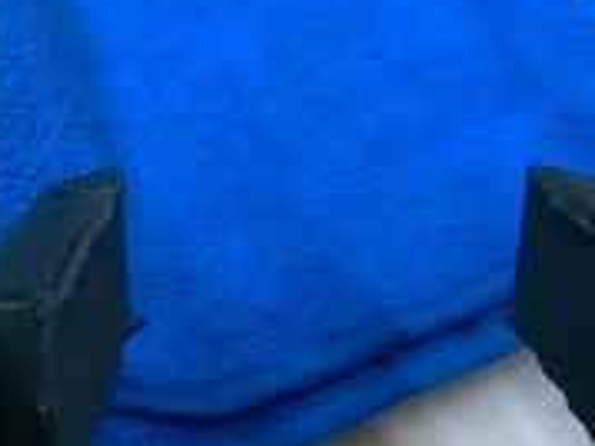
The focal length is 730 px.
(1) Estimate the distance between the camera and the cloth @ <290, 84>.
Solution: Depth: 0.159 meters.
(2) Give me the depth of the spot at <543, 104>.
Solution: Looks like 0.159 meters.
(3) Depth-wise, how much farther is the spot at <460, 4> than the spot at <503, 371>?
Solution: About 0.027 meters.
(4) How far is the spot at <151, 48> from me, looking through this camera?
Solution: Approximately 0.159 meters.
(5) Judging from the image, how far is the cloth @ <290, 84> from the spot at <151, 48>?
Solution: Estimated: 0.033 meters.
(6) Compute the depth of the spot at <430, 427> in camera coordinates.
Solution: About 0.138 meters from the camera.
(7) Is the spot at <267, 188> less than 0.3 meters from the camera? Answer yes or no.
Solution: yes
